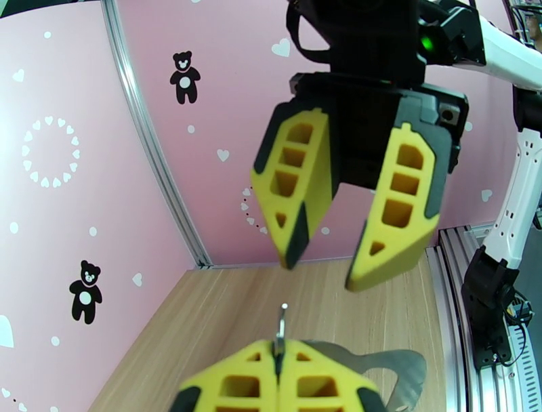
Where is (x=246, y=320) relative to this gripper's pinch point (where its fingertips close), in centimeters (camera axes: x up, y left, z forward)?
(-18.7, 7.1, 50.5)

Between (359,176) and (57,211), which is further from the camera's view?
(57,211)

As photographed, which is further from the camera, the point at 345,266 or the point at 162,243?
the point at 162,243

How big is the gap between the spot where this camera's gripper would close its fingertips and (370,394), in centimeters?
3.9

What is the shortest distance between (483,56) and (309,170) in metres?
0.191

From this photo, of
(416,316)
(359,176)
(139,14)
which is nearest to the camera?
(359,176)

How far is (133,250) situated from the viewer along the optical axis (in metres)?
0.694

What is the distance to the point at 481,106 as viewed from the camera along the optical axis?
475 mm

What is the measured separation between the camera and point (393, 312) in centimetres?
48.3

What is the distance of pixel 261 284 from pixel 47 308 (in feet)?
1.748

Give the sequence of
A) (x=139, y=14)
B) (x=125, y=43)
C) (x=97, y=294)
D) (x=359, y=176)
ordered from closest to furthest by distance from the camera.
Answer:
(x=359, y=176)
(x=97, y=294)
(x=139, y=14)
(x=125, y=43)

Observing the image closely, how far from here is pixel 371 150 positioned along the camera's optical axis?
0.472 feet

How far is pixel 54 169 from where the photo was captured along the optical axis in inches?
19.33

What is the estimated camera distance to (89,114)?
0.593m

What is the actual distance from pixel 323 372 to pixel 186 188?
0.827m

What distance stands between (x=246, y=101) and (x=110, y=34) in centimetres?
53.9

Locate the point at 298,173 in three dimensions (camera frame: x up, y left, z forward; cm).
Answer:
(1.6, -0.9, 11.6)

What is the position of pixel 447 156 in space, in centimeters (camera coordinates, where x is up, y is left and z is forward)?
(2.3, -6.8, 9.7)

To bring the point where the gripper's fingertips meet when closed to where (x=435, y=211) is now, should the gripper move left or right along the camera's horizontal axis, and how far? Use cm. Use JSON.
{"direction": "right", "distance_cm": 5.6}

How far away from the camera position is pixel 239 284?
2.362 feet

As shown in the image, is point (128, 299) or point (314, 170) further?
point (128, 299)

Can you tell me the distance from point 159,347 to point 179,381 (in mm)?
136

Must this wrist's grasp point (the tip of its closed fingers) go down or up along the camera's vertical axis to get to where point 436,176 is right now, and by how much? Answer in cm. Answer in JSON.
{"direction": "up", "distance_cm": 6.2}

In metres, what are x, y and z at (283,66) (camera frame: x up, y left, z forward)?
(0.335, -0.014, 0.587)

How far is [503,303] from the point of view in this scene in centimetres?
29.5

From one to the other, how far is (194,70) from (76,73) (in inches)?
13.72

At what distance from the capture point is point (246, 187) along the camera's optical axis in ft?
2.523
